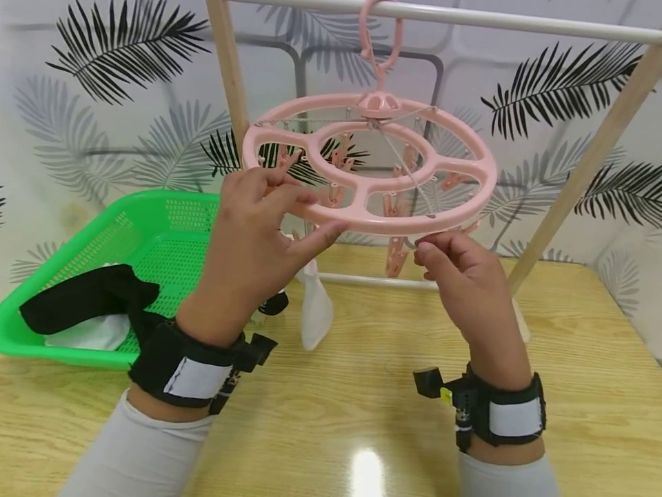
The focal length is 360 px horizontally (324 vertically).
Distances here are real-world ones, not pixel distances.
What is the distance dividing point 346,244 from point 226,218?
1.497 ft

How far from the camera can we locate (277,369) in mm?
511

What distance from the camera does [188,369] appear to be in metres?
0.27

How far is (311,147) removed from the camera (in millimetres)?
414

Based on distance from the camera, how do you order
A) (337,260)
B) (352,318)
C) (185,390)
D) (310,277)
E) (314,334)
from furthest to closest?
1. (337,260)
2. (352,318)
3. (314,334)
4. (310,277)
5. (185,390)

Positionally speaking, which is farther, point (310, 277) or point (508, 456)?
point (310, 277)

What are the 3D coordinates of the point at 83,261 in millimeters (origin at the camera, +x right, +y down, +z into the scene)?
(-377, 22, 582)

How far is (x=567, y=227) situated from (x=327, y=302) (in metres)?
0.52

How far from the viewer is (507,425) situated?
0.948ft

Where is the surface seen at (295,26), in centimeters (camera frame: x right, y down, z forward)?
(-4.5, -31.0, 45.6)

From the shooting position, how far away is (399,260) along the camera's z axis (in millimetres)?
381

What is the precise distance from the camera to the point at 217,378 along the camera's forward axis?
0.908ft

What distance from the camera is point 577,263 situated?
0.70m

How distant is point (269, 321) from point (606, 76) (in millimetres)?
606

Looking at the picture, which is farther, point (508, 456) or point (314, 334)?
point (314, 334)

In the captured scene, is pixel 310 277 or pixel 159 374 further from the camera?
pixel 310 277

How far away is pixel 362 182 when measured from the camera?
367mm

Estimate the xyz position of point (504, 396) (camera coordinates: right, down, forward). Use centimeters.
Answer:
(14.6, 13.8, 28.8)

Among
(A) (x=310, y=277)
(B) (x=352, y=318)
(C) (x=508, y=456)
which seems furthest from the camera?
(B) (x=352, y=318)

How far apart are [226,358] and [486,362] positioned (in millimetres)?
216

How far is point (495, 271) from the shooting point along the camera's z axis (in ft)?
1.00

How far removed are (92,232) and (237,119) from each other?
14.03 inches

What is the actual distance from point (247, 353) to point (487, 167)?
0.33 meters
